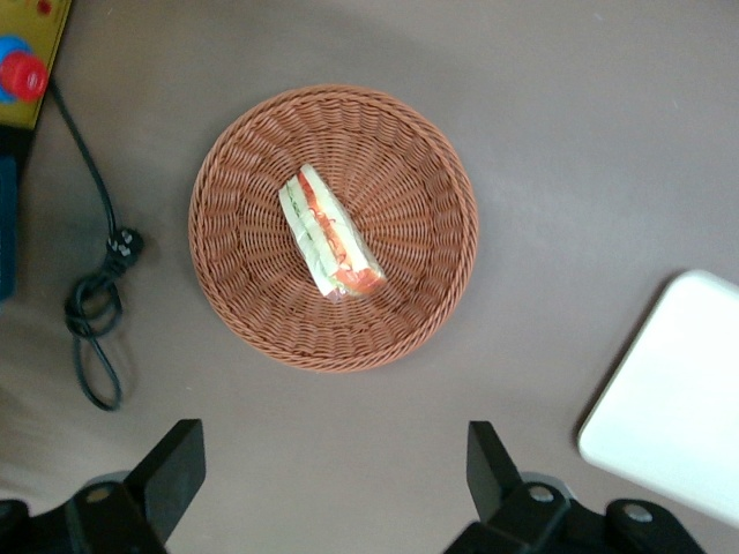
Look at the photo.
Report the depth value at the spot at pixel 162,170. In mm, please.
I'd say 491 millimetres.
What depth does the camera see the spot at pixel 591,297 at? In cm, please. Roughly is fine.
Maybe 53 centimetres.
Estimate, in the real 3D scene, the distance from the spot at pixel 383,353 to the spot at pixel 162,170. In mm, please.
Estimated: 316 millimetres.
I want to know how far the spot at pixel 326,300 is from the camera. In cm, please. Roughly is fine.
It's about 51 centimetres away.
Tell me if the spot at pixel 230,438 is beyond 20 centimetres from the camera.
yes
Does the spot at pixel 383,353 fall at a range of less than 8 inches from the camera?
no
